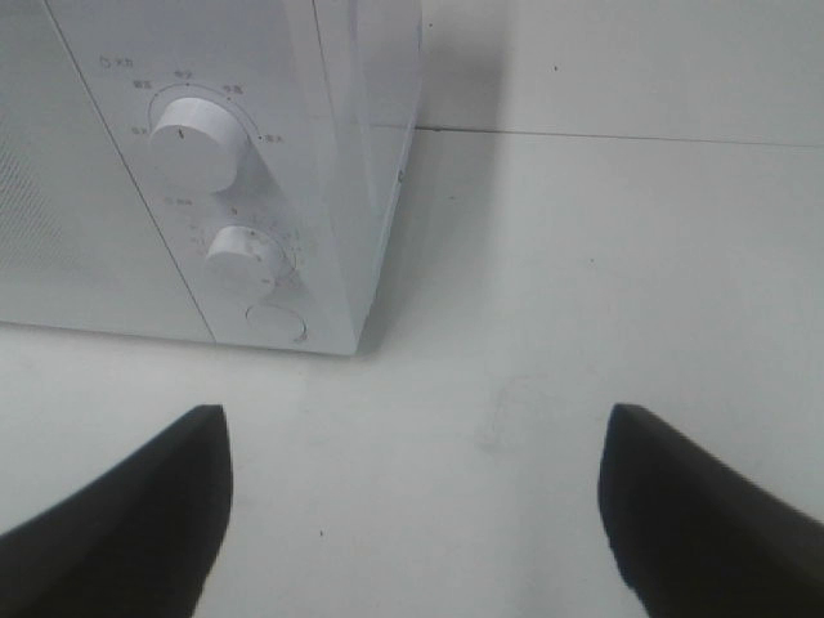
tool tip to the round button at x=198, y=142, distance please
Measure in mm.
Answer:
approx. 188 millimeters
